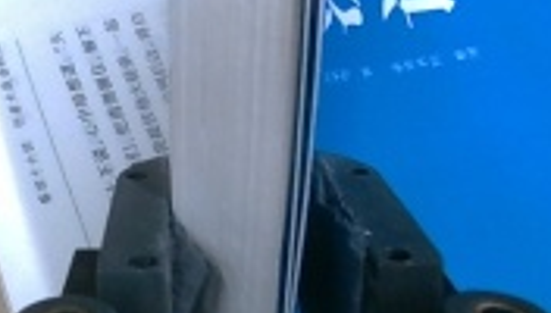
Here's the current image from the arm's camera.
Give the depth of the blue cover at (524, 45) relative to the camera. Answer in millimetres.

215 mm

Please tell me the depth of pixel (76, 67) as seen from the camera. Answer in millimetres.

162 mm

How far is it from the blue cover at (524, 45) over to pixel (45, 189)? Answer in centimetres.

14.7 cm

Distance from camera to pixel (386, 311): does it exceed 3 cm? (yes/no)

Yes

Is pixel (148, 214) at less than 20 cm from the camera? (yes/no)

Yes

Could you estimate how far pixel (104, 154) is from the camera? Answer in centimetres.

15.8 cm

